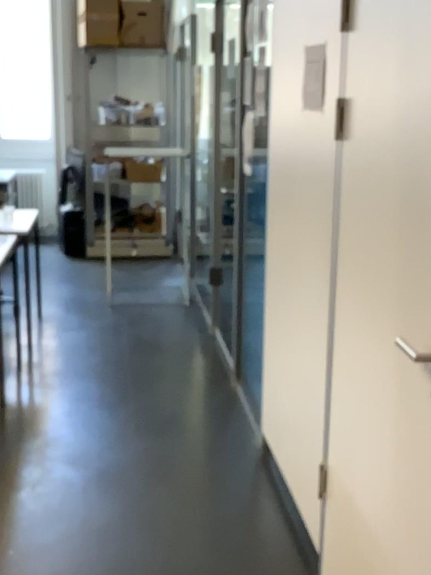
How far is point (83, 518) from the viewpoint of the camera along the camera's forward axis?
129 inches

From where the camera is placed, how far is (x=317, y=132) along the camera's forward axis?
311cm

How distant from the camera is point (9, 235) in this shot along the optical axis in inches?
183

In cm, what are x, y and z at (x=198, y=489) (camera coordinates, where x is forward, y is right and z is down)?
(354, -7, 81)

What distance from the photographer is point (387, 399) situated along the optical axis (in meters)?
2.20

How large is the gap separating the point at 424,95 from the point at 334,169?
0.68 m

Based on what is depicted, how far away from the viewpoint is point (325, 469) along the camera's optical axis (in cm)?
277

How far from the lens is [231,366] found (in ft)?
15.8

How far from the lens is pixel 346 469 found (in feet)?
8.43

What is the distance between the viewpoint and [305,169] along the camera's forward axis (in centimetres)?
325

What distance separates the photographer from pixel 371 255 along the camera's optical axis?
233cm

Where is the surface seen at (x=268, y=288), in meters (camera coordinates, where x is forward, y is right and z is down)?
(3.67, 0.22, 0.00)

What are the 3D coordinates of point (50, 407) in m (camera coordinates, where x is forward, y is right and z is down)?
(4.36, -0.81, 0.59)
